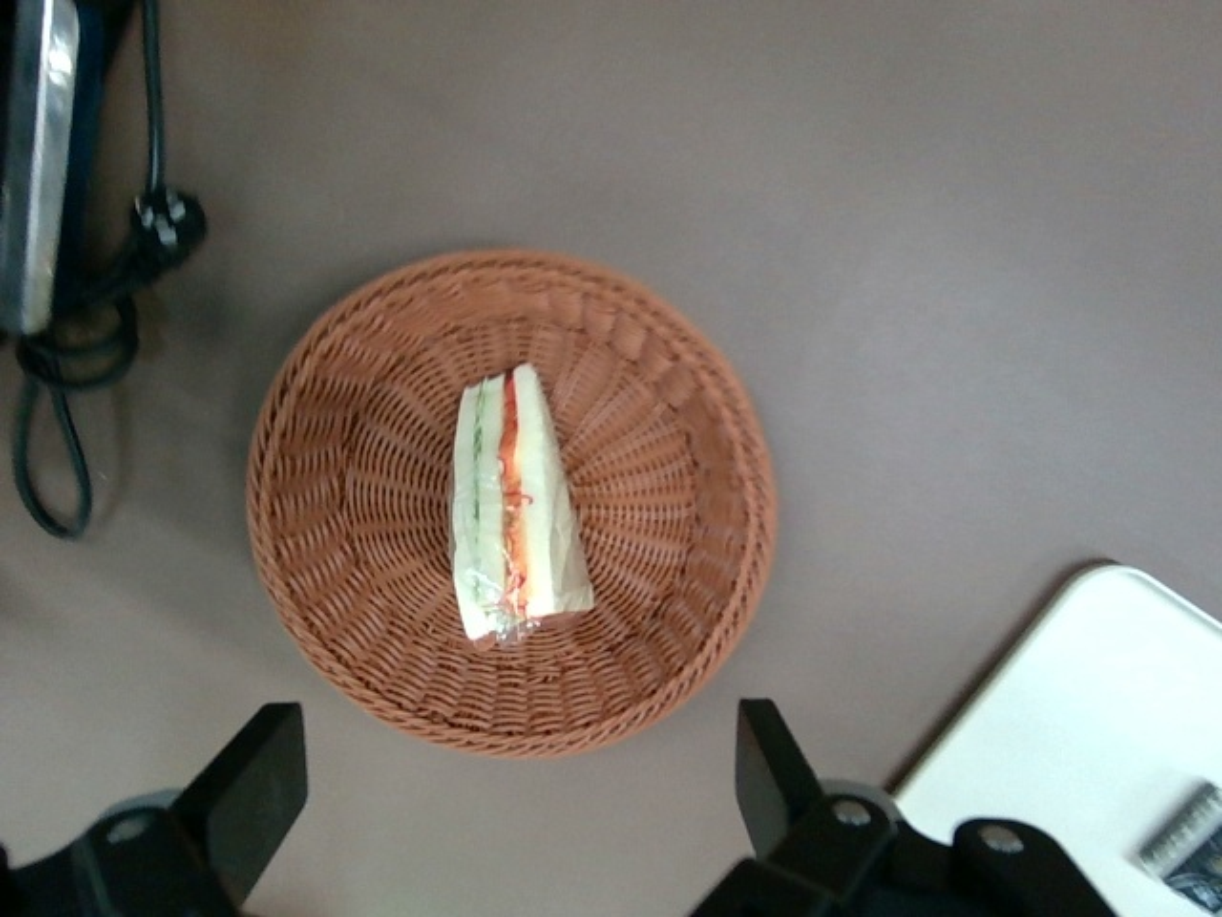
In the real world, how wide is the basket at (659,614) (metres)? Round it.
0.29
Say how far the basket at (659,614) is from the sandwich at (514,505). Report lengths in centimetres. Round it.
14
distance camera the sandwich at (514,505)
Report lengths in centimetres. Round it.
37
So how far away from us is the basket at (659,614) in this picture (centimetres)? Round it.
46
